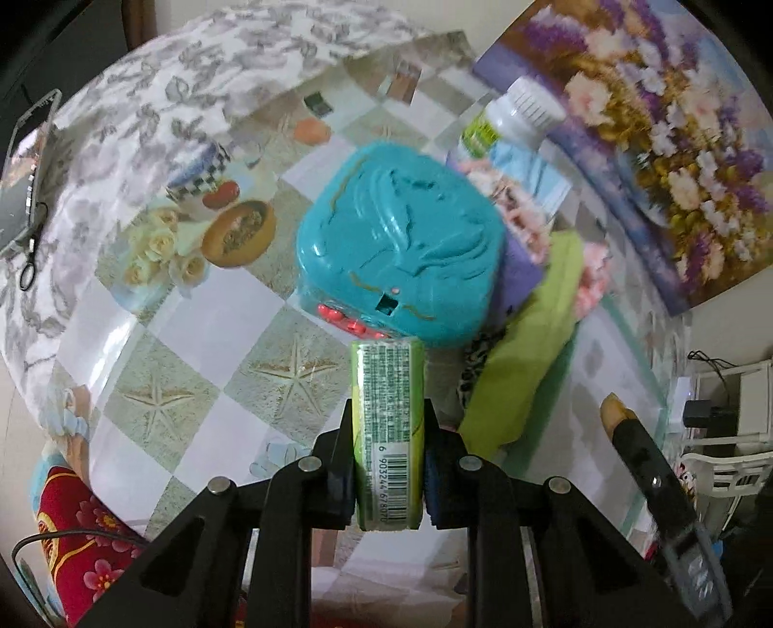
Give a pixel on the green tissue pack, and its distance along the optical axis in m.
column 390, row 425, 0.087 meters
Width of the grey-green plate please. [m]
I can't find the grey-green plate in this picture.
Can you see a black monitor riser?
No.
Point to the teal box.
column 401, row 251
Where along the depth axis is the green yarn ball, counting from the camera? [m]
I can't see the green yarn ball here.
